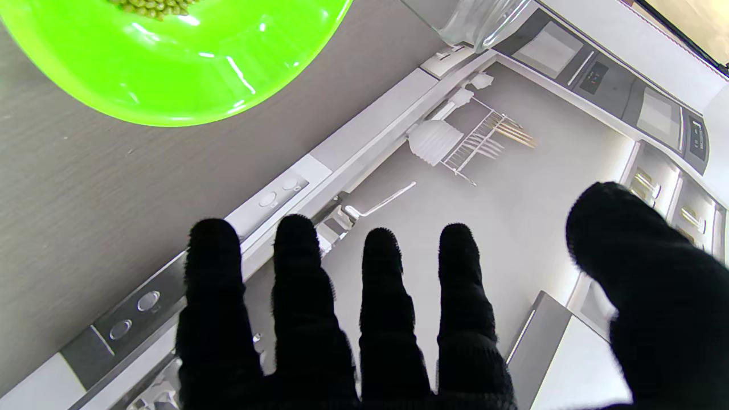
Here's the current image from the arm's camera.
Query: What's the camera depth reading for the surface at <695, 148>?
Result: 716 millimetres
Query: What's the camera depth reading for the surface at <450, 131>?
Result: 602 millimetres
Query: What's the camera depth reading for the surface at <120, 340>?
Result: 402 millimetres
Query: What's the camera depth reading for the surface at <13, 139>?
Result: 170 millimetres
Query: What's the camera depth reading for the surface at <467, 59>?
Result: 721 millimetres
Query: What's the camera depth reading for the surface at <699, 41>?
Result: 821 millimetres
